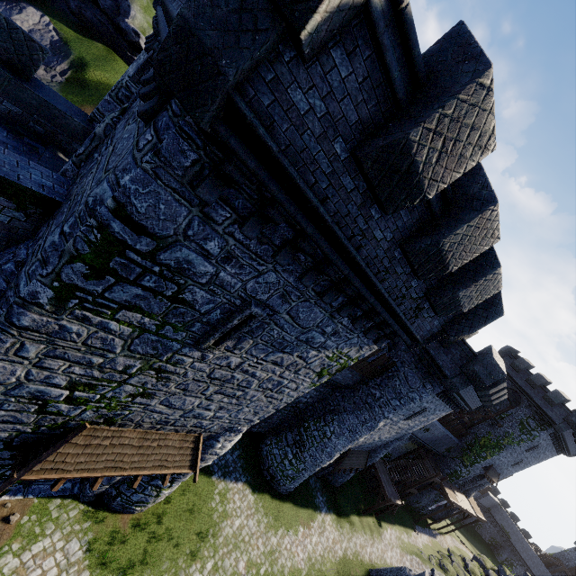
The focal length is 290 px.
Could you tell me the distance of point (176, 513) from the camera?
47.1 ft

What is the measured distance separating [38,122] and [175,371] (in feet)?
24.9

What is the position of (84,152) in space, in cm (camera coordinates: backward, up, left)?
(-629, 296, 445)

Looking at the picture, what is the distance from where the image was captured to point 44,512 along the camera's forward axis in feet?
34.9

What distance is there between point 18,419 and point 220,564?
13474 millimetres

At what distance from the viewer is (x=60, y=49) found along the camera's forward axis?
3238cm

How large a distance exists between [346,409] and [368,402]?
176 centimetres

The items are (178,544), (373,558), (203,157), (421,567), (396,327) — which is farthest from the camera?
(421,567)

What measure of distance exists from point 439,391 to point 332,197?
1842cm

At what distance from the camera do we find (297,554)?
18.9 meters

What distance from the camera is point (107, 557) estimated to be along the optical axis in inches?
444

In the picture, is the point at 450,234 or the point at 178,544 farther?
the point at 178,544

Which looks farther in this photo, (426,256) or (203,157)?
(426,256)

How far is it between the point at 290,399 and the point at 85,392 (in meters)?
7.02

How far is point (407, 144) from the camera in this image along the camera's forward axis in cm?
387

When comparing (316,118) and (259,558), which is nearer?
(316,118)

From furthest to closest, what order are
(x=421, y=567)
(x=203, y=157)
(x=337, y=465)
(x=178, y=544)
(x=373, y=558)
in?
(x=421, y=567)
(x=373, y=558)
(x=337, y=465)
(x=178, y=544)
(x=203, y=157)

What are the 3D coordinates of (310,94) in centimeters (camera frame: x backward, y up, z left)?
(-353, 238, -28)

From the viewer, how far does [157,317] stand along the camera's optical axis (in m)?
6.08

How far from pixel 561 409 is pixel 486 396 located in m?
23.6

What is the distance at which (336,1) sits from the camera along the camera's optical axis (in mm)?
2711

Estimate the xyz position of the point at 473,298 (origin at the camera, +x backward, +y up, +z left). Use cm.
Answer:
(-785, -28, -506)

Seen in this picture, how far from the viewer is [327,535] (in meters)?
22.3
